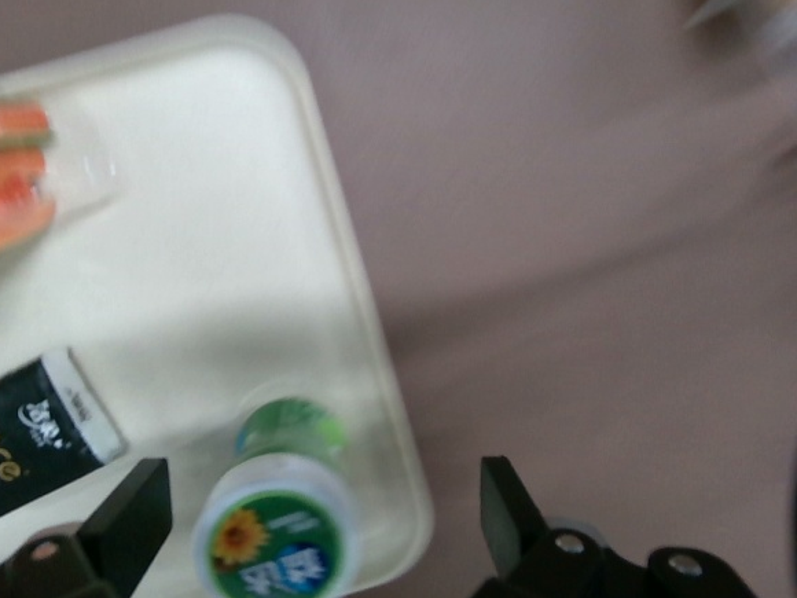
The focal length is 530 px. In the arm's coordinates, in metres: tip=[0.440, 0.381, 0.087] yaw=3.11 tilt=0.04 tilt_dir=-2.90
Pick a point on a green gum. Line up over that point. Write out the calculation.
Green gum: pixel (279, 529)
Going straight down, the gripper lands at: (335, 371)
Error right in the image ≈ -0.017 m
Error up in the image ≈ -0.027 m
Image right, in the arm's axes = (cos(yaw), sin(yaw)) = (cos(3.11), sin(3.11)) = (-1.000, 0.032)
Image up, in the arm's axes = (-sin(yaw), cos(yaw)) = (-0.032, -1.000)
Move = error right * image right + error up * image up = -0.017 * (-1.000, 0.032) + (-0.027) * (-0.032, -1.000) = (0.018, 0.026) m
Target = tip + move = (0.440, 0.381) + (0.018, 0.026) = (0.458, 0.407) m
Length of the move = sqrt(0.018^2 + 0.026^2) = 0.032 m
Lined up before the move (within 0.02 m)? 0.032 >= 0.02, so no
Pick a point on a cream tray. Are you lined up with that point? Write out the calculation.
Cream tray: pixel (235, 224)
Going straight down, the gripper lands at: (335, 371)
Error right in the image ≈ -0.043 m
Error up in the image ≈ 0.070 m
Image right, in the arm's axes = (cos(yaw), sin(yaw)) = (cos(3.11), sin(3.11)) = (-1.000, 0.032)
Image up, in the arm's axes = (-sin(yaw), cos(yaw)) = (-0.032, -1.000)
Move = error right * image right + error up * image up = -0.043 * (-1.000, 0.032) + 0.070 * (-0.032, -1.000) = (0.041, -0.071) m
Target = tip + move = (0.440, 0.381) + (0.041, -0.071) = (0.481, 0.310) m
Length of the move = sqrt(0.041^2 + (-0.071)^2) = 0.082 m
Lined up (within 0.02 m)? 0.082 >= 0.02, so no
